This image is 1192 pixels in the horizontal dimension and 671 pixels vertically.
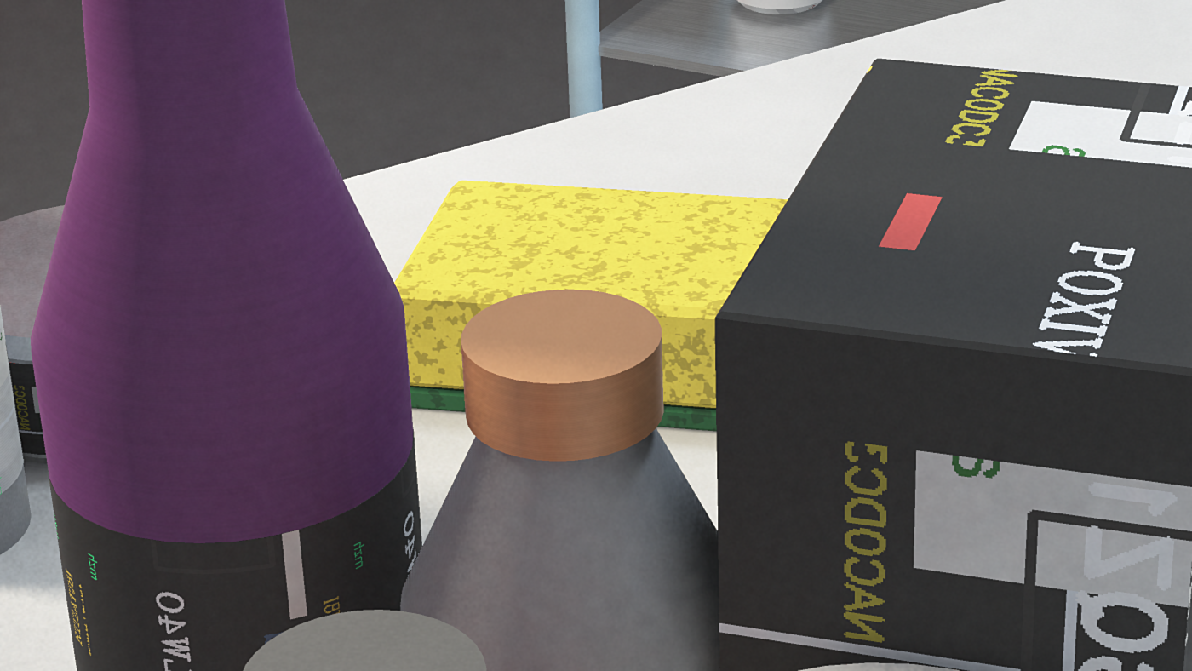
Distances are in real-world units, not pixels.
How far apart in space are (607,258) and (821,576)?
30.3cm

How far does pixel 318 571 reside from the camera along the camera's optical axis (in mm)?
446

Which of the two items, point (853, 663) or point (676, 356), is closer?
point (853, 663)

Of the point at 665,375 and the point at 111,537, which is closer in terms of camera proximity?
the point at 111,537

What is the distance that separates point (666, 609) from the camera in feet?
1.383

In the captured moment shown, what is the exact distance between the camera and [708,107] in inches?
34.30

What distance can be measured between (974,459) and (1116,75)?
513mm

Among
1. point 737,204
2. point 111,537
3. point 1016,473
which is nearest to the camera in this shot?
point 1016,473

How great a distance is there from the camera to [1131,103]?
454mm

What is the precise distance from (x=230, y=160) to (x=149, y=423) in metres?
0.042

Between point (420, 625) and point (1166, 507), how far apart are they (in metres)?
0.107

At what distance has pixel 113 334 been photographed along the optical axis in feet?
1.408

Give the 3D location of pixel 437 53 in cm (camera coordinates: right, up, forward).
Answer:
(-17.1, 30.4, 303.5)

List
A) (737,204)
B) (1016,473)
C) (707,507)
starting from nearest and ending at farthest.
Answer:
(1016,473), (707,507), (737,204)

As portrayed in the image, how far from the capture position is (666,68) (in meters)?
2.975

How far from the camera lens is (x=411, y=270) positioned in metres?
0.703

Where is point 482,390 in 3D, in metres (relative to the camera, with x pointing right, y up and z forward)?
(-0.017, -0.008, 0.414)

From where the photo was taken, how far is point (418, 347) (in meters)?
0.700

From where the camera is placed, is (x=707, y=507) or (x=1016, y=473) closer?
(x=1016, y=473)

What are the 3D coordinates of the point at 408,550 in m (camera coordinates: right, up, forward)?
(-0.031, -0.035, 0.464)

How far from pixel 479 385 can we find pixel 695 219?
1.032 ft

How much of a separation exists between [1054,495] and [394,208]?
1.460 ft

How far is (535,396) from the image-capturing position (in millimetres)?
408
